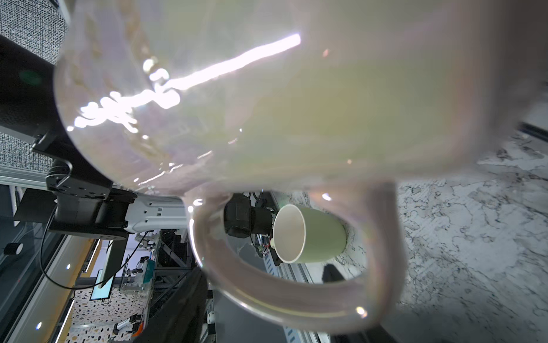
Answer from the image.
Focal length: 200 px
Find the depth of the spot at pixel (150, 212). Measure in cm. Roughly is fine.
=> 42 centimetres
Which is the more distant of the spot at pixel (294, 287) and the spot at pixel (493, 286)?
=> the spot at pixel (493, 286)
The spot at pixel (61, 24) is how far from the camera? Measure in cm. Roughly is fine.
=> 44 centimetres
